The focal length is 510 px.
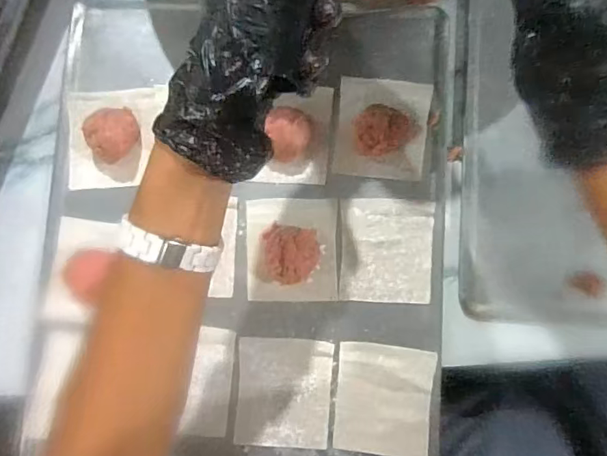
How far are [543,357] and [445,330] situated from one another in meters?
0.081

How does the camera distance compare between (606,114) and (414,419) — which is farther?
(414,419)

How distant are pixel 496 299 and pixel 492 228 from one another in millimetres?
59

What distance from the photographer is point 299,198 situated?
1.415 ft

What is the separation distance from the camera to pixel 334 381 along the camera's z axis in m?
0.411

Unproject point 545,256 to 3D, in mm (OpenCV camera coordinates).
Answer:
(202, 24, 424)

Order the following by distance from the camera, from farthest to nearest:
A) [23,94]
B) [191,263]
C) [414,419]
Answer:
[23,94], [414,419], [191,263]

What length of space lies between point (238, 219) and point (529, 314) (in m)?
0.253

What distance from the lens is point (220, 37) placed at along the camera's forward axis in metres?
0.241

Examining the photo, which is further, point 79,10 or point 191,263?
point 79,10

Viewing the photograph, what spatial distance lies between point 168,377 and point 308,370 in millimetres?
153

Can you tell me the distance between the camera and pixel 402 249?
0.420 metres

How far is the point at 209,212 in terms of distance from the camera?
10.72 inches

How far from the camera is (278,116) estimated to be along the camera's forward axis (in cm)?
41.2

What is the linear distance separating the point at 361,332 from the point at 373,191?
0.116 m

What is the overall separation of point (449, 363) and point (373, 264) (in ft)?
0.331

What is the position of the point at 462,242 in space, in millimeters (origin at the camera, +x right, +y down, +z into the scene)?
(132, 12, 422)

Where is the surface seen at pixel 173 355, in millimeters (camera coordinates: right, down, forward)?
(-73, 71, 285)

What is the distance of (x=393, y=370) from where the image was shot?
0.409 m

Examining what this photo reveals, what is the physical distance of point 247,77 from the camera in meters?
0.240

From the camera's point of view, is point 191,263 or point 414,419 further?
point 414,419

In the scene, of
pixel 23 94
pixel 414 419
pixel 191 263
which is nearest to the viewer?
pixel 191 263

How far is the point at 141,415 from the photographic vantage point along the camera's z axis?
27.4 centimetres
